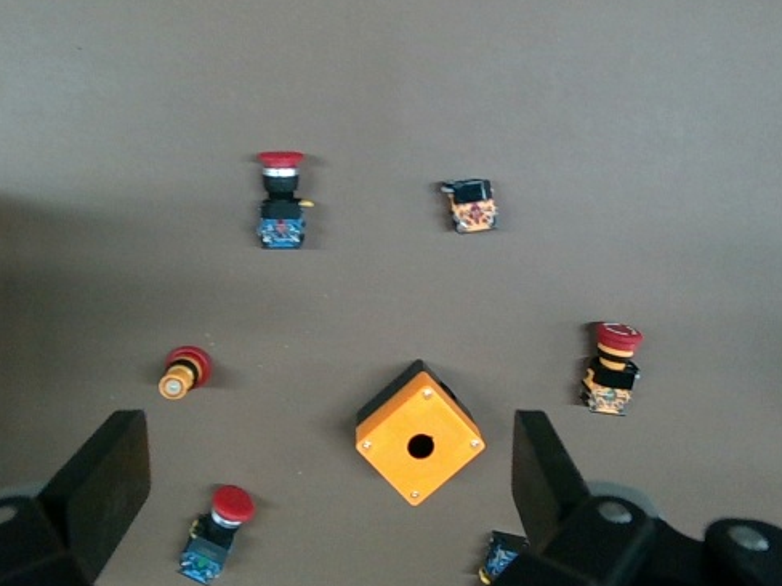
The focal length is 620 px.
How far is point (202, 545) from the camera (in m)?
0.53
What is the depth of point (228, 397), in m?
0.54
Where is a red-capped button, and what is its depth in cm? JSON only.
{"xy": [234, 505], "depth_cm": 53.4}
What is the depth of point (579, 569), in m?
0.09
